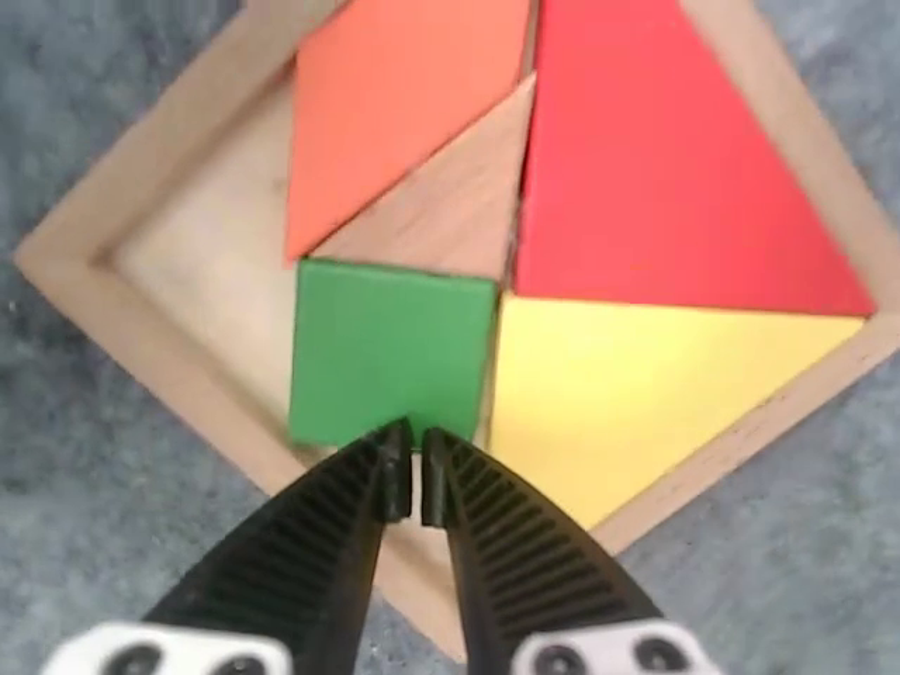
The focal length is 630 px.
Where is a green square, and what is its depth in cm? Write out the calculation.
Pixel: (394, 352)
Opposite edges: (293, 351), (491, 363)
Size in pixels = √((491 − 293)² + (363 − 351)²) = 198 px
Physical size ≈ 3.7 cm
Depth = focal length × physical size / size in pixels = 630 × 3.7 / 198 = 11.8 cm
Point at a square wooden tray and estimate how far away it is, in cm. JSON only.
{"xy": [83, 267], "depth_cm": 11.2}
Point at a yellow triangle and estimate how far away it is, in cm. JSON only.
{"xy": [633, 394], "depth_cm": 12.0}
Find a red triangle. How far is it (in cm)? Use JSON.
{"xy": [661, 168], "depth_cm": 10.9}
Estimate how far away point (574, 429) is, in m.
0.122
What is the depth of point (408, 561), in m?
0.134
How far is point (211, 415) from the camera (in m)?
0.123
